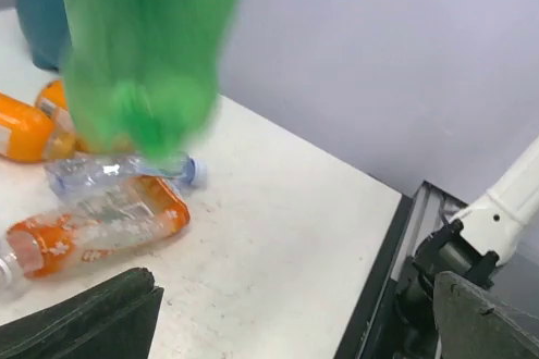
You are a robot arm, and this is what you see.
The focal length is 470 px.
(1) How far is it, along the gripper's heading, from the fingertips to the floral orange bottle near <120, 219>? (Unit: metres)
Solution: About 0.225 meters.
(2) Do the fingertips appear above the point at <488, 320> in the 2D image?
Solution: Yes.
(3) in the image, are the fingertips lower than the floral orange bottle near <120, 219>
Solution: Yes.
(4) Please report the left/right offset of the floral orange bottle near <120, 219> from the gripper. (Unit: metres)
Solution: 0.190 meters left.
